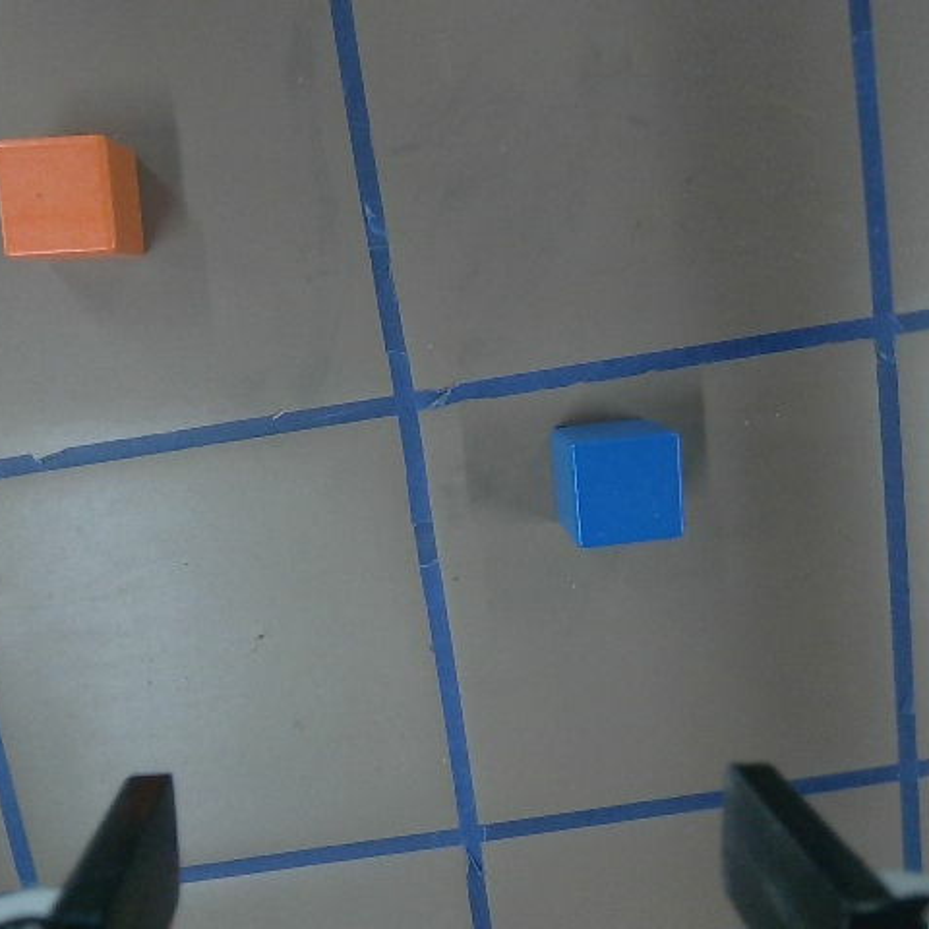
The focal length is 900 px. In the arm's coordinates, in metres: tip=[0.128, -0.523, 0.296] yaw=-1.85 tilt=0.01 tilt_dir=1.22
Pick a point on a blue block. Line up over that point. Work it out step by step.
Blue block: at (616, 469)
Spot straight below the gripper: (410, 512)
Error right in the image ≈ 0.092 m
Error up in the image ≈ 0.027 m
Image right, in the arm's axes = (cos(yaw), sin(yaw)) = (cos(-1.85), sin(-1.85)) = (-0.276, -0.961)
Image up, in the arm's axes = (-sin(yaw), cos(yaw)) = (0.961, -0.276)
Move = error right · image right + error up · image up = 0.092 · (-0.276, -0.961) + 0.027 · (0.961, -0.276) = (0.001, -0.096) m
New position = tip + move = (0.128, -0.523) + (0.001, -0.096) = (0.129, -0.619) m
Length of the move = √(0.001² + (-0.096)²) = 0.096 m
Lined up before moving (within 0.02 m)? 0.096 ≥ 0.02, so no
